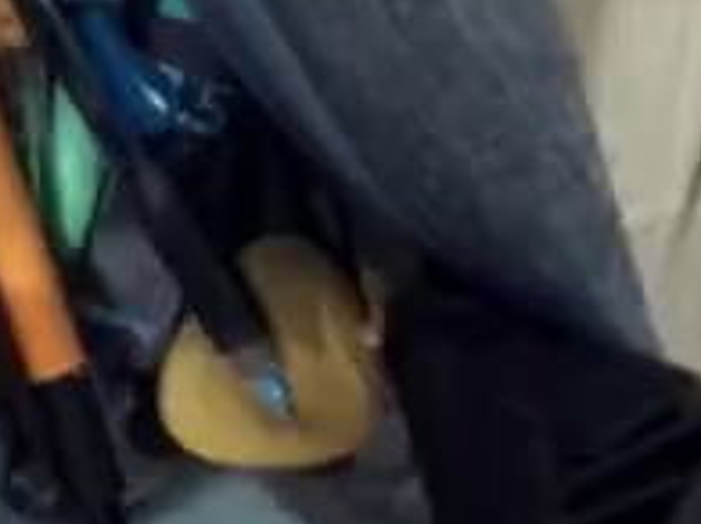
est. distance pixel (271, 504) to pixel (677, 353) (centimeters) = 8
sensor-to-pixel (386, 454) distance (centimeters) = 23
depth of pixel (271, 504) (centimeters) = 23
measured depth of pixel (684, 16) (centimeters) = 23
